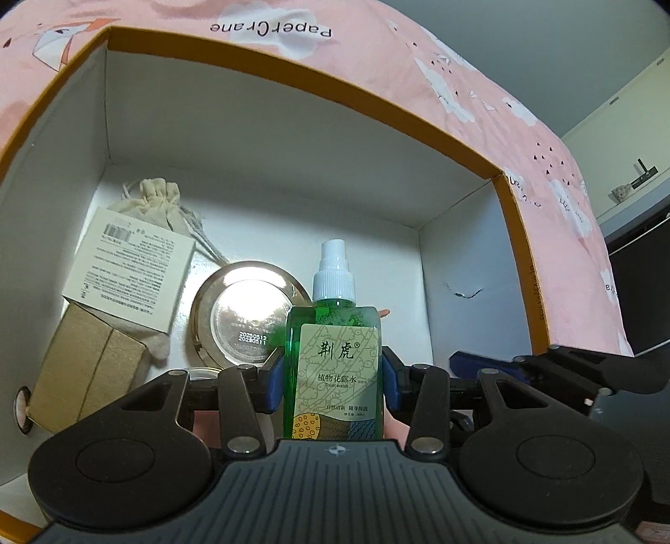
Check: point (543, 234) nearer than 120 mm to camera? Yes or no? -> No.
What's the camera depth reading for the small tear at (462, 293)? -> Maybe 246 mm.
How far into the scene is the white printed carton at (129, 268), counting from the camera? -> Approximately 141 mm.
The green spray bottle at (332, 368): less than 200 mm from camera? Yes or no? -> Yes.
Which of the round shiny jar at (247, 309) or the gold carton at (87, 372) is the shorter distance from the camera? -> Closer: the gold carton
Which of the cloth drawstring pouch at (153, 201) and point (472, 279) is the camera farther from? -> The more distant is point (472, 279).
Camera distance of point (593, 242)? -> Looks like 678 mm.
